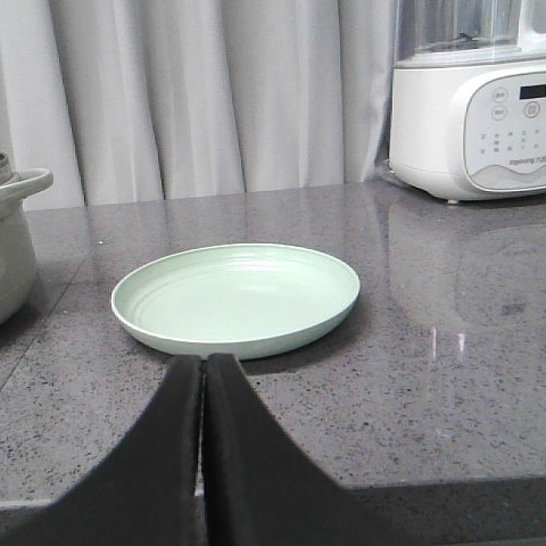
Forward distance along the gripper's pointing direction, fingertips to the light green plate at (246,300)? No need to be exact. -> Around 33 centimeters
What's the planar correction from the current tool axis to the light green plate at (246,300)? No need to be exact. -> 4 centimeters right / 13 centimeters down
